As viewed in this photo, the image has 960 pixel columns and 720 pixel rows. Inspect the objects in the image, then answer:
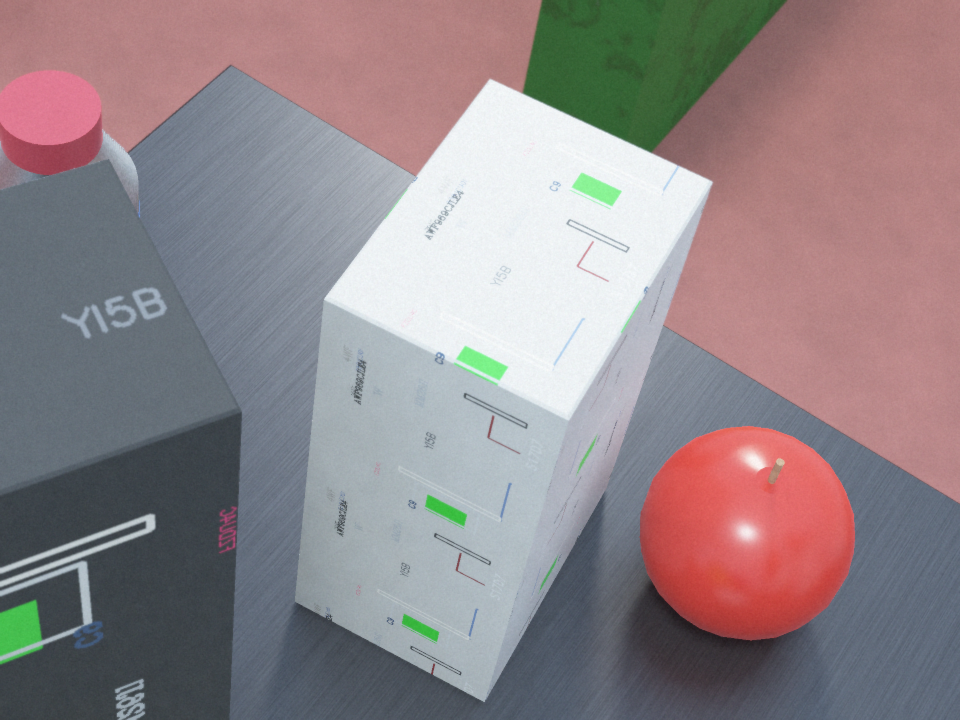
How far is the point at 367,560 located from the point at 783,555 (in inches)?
4.84

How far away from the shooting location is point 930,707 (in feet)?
1.89

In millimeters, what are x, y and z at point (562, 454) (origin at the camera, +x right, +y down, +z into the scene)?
(21, 24, 453)

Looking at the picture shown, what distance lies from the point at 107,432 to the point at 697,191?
7.28 inches

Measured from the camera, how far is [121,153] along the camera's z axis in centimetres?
55.9

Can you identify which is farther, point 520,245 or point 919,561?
point 919,561

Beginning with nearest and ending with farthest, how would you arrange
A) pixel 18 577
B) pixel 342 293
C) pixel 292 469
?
pixel 18 577 < pixel 342 293 < pixel 292 469

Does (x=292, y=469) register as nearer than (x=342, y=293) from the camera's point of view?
No

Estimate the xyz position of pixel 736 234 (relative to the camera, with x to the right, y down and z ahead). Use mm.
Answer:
(253, -124, 1791)

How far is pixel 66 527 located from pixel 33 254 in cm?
6.0

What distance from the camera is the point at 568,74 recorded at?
5.609 ft

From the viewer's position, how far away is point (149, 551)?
403 millimetres

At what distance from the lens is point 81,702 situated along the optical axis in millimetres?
444

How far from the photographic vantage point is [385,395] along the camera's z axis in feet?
1.52

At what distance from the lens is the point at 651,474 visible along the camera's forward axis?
24.24 inches

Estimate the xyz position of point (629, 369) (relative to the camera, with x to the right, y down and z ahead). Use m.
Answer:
(0.042, 0.003, 0.506)

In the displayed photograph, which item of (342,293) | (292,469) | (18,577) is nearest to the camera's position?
(18,577)

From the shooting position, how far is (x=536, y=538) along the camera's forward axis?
0.48 m

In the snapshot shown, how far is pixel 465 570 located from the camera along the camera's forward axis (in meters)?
0.51

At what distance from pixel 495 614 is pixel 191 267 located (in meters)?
0.20

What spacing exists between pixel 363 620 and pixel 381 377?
0.12 m

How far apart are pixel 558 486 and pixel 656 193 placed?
0.267 feet
